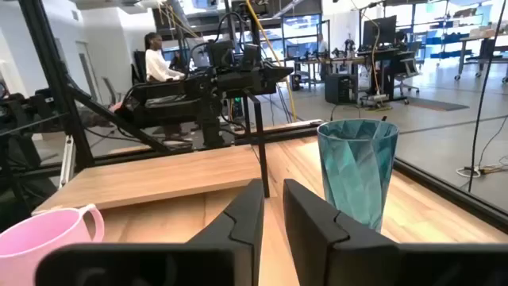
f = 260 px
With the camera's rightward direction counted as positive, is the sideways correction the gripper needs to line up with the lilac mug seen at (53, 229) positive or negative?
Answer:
negative
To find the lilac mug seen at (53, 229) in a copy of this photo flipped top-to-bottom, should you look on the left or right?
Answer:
left
